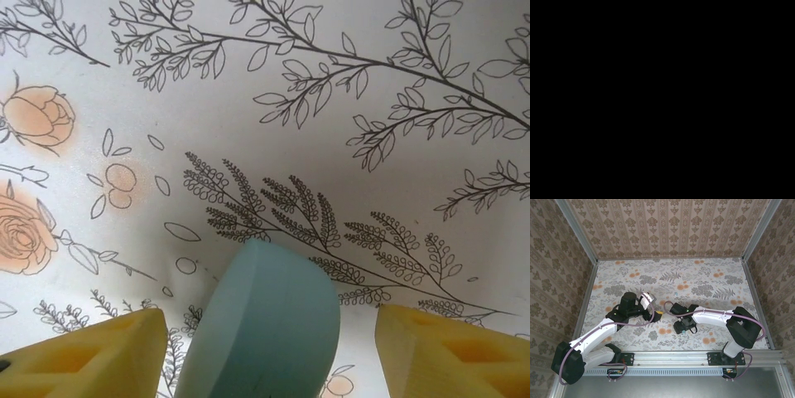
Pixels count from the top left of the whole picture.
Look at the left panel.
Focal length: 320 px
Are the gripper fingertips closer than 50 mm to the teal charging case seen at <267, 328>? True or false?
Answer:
true
